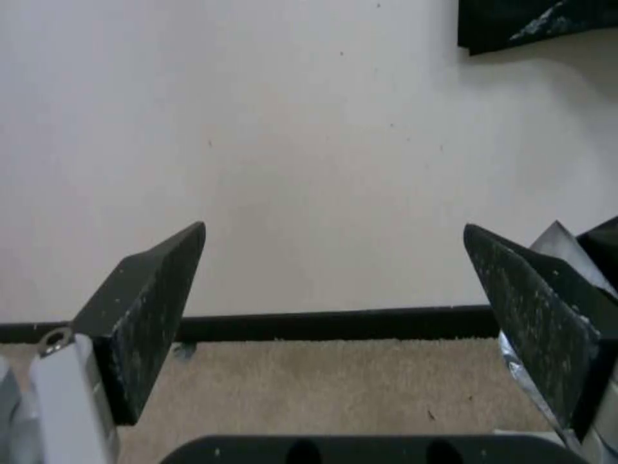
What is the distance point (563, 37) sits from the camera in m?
0.425

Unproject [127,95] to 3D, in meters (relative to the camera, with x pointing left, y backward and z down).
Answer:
(0.338, -0.588, -0.197)

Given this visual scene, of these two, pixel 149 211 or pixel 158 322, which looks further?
pixel 149 211

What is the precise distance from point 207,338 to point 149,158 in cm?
34.0

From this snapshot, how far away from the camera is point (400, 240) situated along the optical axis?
581 mm

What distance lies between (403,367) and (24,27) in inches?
33.62

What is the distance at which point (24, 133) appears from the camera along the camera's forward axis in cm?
67.2

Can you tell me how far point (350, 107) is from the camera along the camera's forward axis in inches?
20.26

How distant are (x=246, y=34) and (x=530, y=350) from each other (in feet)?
1.716

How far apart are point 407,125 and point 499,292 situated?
44.2 cm

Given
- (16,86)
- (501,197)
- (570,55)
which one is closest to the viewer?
(570,55)

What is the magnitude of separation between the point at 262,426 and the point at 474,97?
0.553 meters

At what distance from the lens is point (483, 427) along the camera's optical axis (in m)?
0.477

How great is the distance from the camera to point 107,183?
671 millimetres

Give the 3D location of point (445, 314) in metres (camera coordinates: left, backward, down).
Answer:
(-0.268, -0.609, 0.115)

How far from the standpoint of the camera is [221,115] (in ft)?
1.851

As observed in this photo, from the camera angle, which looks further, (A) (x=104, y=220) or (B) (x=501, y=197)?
(A) (x=104, y=220)

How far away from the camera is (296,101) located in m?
0.529

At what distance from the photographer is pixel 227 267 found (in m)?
0.683

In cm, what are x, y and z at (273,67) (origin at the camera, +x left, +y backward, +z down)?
(5.6, -51.7, -20.7)

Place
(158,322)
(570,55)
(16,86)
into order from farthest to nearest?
1. (16,86)
2. (570,55)
3. (158,322)

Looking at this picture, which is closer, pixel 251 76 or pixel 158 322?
pixel 158 322

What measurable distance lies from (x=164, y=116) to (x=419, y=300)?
55.5cm
